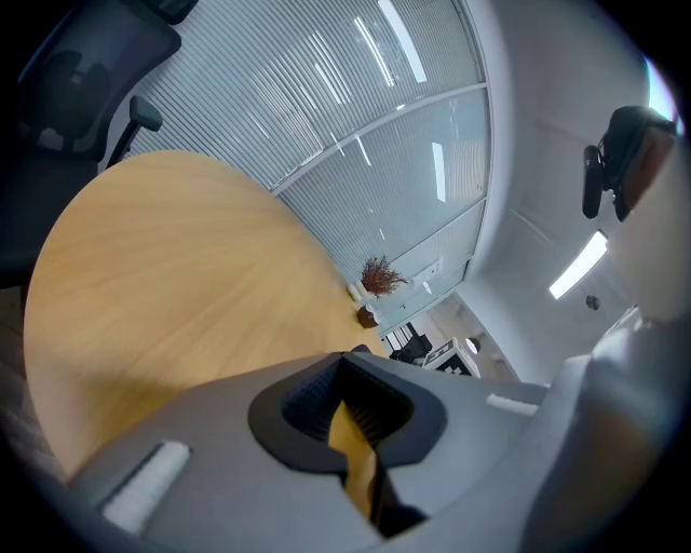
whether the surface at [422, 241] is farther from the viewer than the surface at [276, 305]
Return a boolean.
true

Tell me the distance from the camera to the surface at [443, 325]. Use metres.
3.860 metres

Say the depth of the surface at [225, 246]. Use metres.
0.205 metres

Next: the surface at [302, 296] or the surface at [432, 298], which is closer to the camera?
the surface at [302, 296]

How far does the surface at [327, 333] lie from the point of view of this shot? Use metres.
0.337 metres

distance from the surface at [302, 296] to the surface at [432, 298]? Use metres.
2.827 metres

